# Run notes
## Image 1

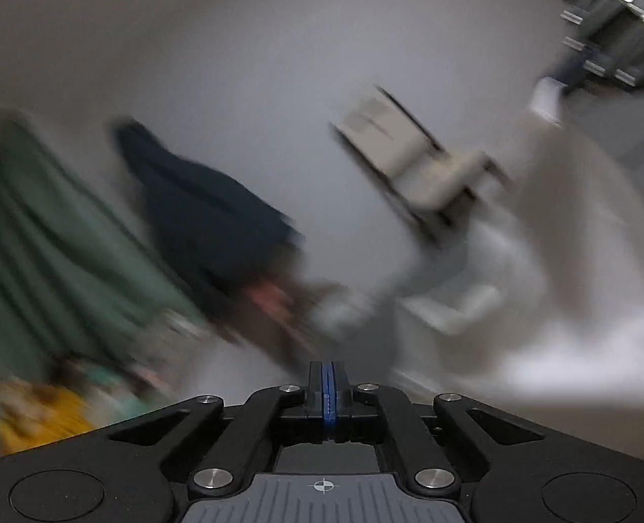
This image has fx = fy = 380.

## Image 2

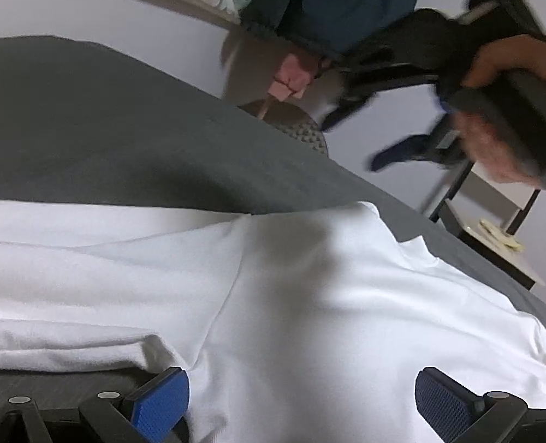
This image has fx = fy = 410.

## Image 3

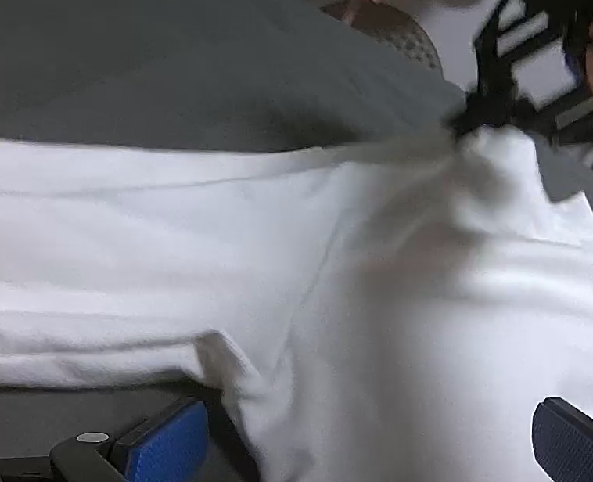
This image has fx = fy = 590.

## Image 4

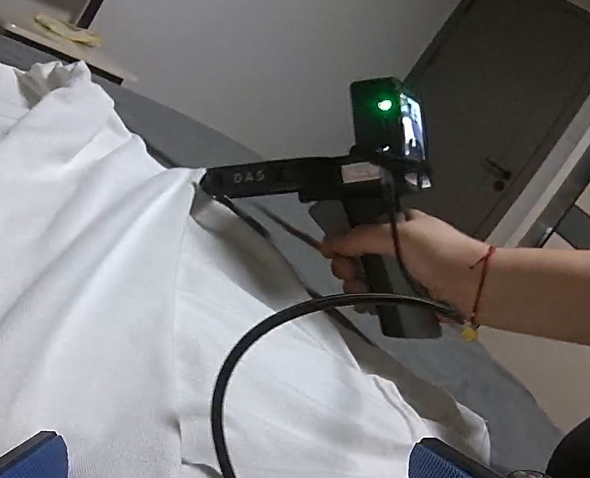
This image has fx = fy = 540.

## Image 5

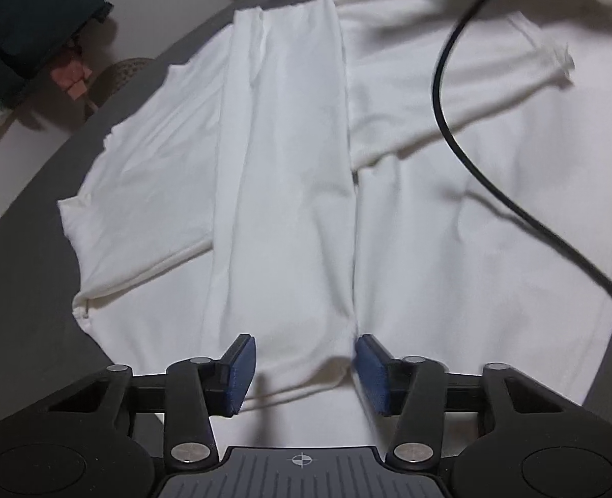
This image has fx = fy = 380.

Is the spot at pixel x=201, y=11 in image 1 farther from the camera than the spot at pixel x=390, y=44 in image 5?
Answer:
yes
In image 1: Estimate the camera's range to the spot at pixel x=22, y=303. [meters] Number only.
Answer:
1.24
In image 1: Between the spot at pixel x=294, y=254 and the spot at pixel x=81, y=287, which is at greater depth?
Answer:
spot at pixel x=294, y=254
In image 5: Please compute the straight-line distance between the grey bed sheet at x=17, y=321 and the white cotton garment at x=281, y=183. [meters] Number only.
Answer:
0.36
